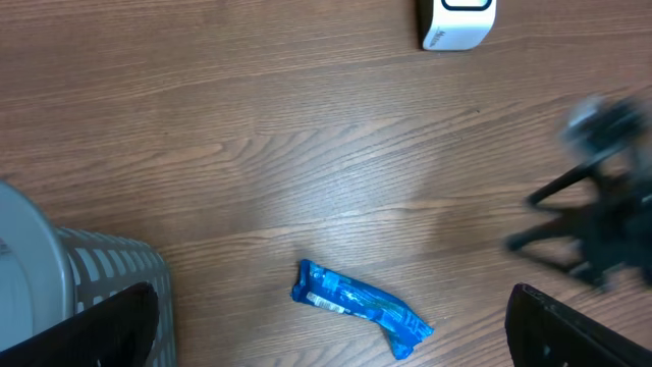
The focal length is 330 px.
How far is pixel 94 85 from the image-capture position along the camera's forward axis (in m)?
0.441

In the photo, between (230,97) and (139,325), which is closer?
(139,325)

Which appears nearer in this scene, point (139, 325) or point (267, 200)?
point (139, 325)

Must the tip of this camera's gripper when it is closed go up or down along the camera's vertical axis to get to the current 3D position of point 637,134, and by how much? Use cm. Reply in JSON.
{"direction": "up", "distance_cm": 6.9}

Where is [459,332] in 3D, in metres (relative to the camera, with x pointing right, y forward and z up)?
(0.180, 0.447, -0.202)

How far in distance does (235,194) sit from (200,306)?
14.9 centimetres

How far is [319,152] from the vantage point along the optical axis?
0.460 metres

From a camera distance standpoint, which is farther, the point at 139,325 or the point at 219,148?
the point at 219,148

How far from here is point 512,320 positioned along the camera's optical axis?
3.36 inches

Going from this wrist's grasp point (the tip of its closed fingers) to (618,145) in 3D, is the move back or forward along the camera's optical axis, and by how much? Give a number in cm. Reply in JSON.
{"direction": "forward", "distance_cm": 13.8}

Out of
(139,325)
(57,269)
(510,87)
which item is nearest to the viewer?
(139,325)

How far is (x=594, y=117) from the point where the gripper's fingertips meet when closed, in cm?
25.1

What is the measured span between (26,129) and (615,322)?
2.789ft

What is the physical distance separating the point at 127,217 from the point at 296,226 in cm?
21.7

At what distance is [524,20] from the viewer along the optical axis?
0.524 metres

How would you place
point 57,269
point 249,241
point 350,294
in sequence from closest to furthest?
point 57,269 < point 350,294 < point 249,241

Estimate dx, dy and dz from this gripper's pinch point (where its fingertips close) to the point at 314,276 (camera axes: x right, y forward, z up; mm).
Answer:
(-16, 308, -79)

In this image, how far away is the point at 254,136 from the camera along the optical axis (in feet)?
1.489

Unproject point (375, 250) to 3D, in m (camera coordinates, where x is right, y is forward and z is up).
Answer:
(0.065, 0.450, -0.090)

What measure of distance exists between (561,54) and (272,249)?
1.776 ft

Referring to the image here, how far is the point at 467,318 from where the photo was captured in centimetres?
45.0

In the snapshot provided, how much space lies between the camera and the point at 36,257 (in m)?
0.166

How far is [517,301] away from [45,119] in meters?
0.554

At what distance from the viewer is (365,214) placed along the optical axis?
455mm

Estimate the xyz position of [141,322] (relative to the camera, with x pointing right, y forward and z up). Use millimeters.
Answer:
(-49, 87, -37)

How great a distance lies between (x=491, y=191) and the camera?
479 mm

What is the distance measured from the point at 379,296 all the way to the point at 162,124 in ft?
1.188
